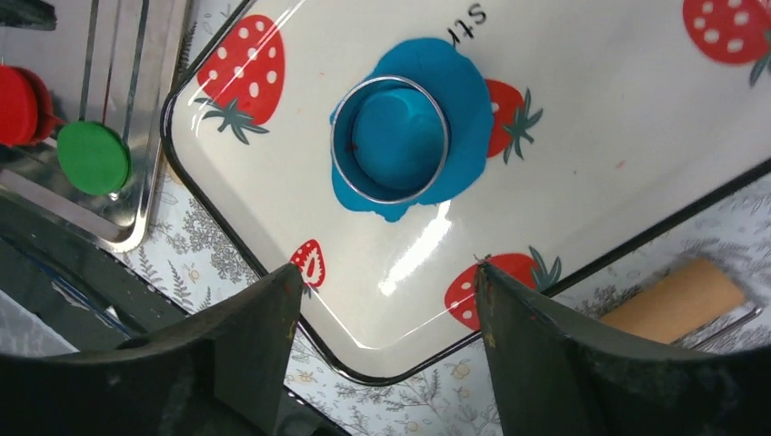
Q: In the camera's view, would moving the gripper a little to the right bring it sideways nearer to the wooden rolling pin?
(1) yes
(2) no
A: (1)
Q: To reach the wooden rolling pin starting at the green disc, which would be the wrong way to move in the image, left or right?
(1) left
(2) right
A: (1)
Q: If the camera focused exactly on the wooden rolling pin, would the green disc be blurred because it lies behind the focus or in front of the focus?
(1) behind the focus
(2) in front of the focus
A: (1)
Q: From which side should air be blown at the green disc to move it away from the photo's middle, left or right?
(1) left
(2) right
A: (2)
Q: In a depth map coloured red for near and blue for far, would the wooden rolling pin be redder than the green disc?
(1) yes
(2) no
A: (1)
